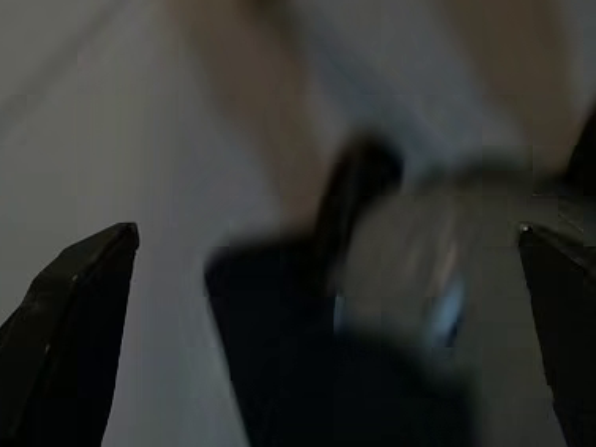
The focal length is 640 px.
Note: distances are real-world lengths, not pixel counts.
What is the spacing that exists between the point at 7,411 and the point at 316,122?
22.59 inches

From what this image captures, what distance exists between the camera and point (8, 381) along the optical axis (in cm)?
7.2

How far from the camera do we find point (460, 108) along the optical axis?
0.636 metres

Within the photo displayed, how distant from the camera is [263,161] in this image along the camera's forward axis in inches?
24.96

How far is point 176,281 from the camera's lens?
0.657m

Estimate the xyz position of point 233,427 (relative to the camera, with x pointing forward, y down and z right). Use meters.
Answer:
(0.698, 0.219, -0.070)

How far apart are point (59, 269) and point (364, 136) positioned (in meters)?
0.563

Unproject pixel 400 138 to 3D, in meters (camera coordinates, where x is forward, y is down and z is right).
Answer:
(0.637, -0.086, 0.104)

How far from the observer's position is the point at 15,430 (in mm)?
67

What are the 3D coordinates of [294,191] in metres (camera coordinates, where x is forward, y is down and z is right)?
(0.645, -0.033, -0.003)

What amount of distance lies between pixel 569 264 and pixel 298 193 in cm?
55.1

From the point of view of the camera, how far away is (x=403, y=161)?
643 millimetres

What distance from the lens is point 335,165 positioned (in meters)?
0.640

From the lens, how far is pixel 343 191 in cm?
62.4

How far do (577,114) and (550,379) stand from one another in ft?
2.002

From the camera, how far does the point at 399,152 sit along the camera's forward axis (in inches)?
25.22
